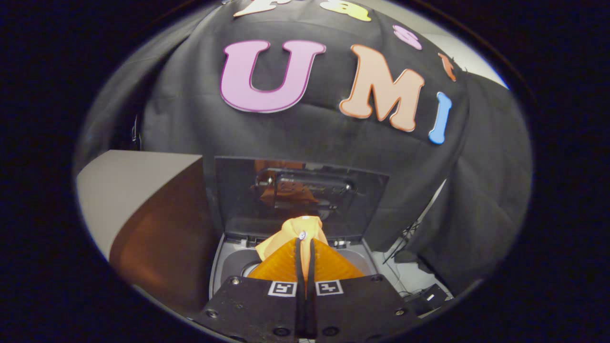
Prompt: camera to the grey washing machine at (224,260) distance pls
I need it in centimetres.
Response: 25.0 centimetres.

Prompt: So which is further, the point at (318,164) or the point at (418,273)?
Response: The point at (418,273).

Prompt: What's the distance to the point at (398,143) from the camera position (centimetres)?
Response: 50.1 centimetres.

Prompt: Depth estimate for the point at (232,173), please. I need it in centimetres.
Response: 24.6 centimetres.

